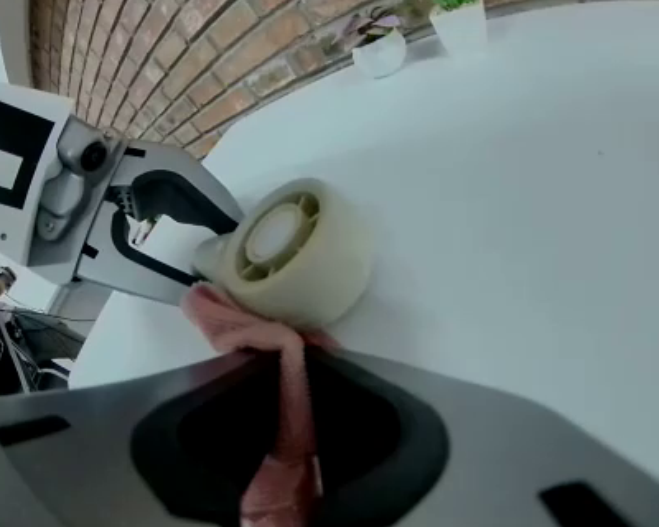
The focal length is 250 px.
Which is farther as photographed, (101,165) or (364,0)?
(364,0)

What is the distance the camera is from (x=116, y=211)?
116 millimetres

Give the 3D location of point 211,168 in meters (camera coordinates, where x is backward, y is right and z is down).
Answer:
(-0.372, -0.200, -0.159)

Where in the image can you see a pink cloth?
[294,419]

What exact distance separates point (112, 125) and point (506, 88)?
1.100 meters

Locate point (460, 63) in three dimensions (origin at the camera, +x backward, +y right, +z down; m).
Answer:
(-0.179, 0.133, -0.182)

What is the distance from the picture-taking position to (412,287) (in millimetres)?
116

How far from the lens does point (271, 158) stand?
265 mm

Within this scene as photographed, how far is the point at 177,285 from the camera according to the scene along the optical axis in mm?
138

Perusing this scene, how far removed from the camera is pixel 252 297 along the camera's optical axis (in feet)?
0.379

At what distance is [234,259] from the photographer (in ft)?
0.419

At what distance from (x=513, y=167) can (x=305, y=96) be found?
324 mm

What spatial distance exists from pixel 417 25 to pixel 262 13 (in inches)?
9.10

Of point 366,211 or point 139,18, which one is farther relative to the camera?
point 139,18

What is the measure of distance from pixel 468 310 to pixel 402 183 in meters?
0.086

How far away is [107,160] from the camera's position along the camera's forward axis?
105 mm

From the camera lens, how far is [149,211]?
0.165 m

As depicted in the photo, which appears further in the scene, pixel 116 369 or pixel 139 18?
pixel 139 18
